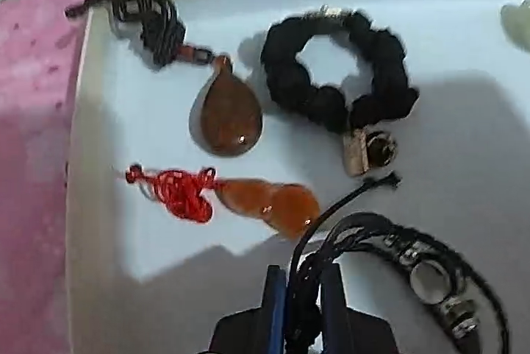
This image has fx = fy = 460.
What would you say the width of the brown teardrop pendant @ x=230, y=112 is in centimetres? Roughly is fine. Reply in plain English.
2 centimetres

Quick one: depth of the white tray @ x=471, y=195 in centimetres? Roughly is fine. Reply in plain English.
Maybe 17 centimetres.

